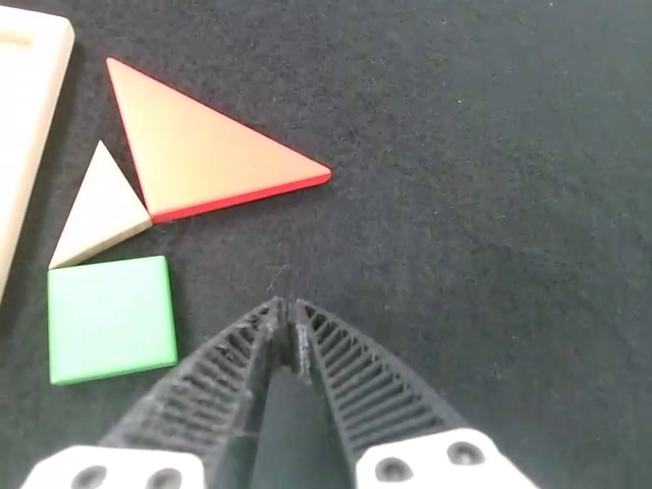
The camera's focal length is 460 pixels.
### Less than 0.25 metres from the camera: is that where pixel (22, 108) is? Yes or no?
Yes

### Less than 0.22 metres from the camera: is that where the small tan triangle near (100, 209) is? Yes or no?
Yes

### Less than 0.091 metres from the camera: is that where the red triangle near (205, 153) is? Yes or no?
No

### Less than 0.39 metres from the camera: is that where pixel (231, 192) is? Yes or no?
Yes

